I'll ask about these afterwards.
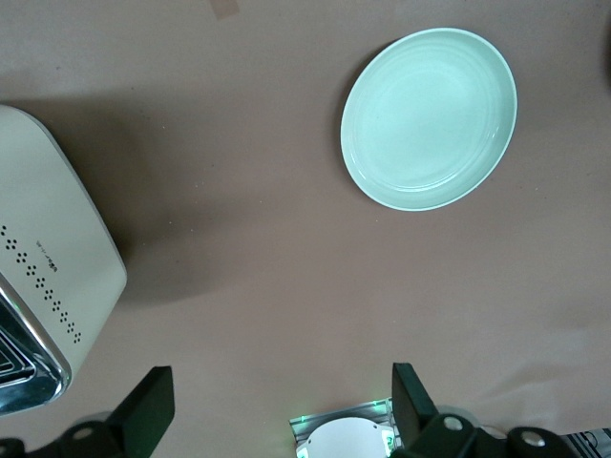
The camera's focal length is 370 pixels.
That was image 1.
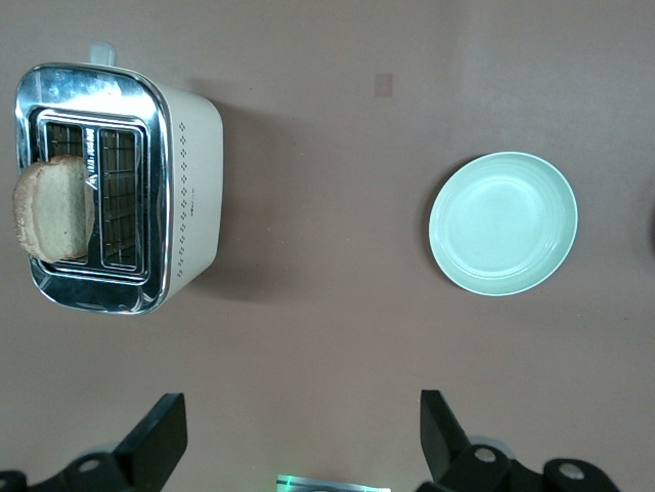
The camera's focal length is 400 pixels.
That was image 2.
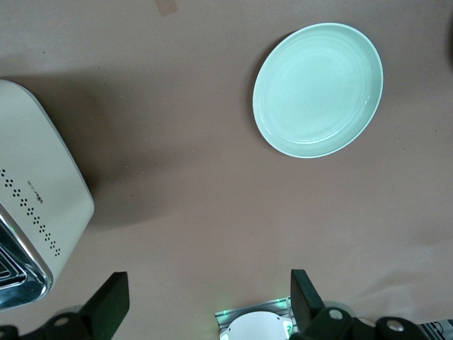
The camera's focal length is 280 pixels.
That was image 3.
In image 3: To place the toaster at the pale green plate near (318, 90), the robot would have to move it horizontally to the right in the image.
